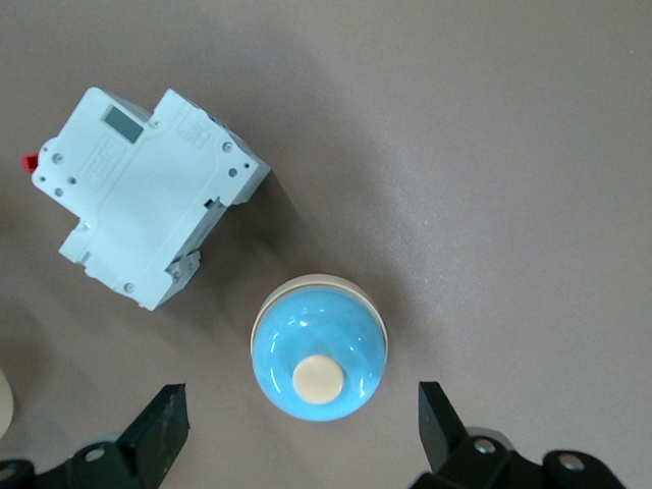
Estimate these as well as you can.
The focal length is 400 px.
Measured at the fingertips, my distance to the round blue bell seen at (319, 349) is 22 mm.
